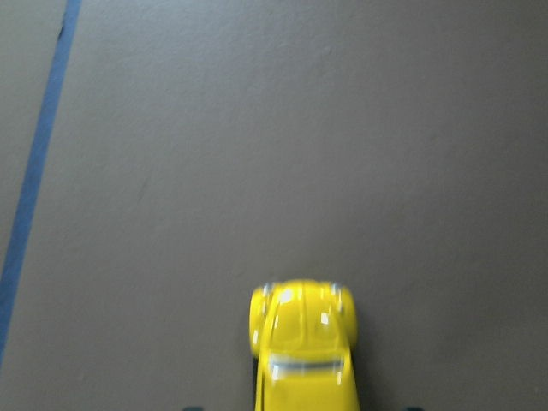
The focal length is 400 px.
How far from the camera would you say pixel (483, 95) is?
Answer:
About 237 mm from the camera.
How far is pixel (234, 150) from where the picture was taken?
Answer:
It's about 228 mm away.
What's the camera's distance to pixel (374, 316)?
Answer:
195 mm from the camera.
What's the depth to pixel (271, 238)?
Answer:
Roughly 209 mm.
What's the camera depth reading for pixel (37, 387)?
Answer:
About 188 mm from the camera.
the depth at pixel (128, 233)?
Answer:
Close to 212 mm.
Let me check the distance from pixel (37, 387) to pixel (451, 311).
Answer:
About 202 mm apart.
